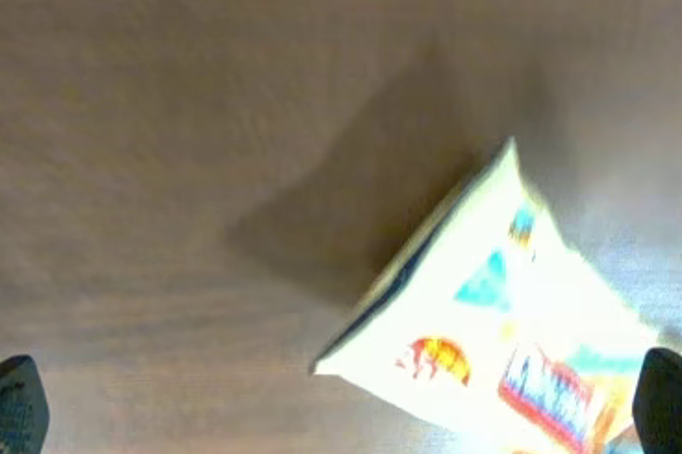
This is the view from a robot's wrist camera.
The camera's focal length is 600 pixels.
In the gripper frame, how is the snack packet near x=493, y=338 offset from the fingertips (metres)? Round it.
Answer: right 0.07, down 0.12, forward 0.14
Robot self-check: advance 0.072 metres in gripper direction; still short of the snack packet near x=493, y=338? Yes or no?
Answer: yes
